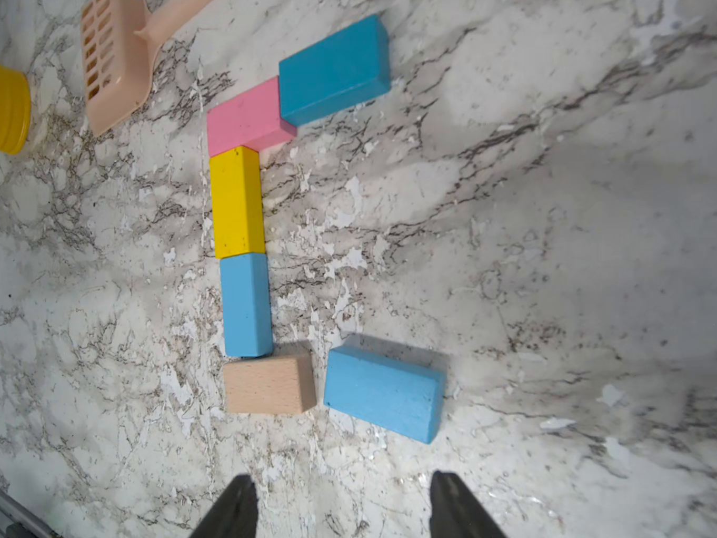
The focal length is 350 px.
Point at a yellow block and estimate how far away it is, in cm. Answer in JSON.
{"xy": [238, 199], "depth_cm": 21.5}
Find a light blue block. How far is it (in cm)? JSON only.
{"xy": [246, 304], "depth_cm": 21.3}
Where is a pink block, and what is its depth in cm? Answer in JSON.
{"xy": [246, 121], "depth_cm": 20.9}
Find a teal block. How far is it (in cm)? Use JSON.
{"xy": [333, 69], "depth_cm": 17.8}
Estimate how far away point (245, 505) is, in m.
0.09
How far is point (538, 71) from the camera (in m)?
0.14
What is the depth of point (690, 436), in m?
0.12
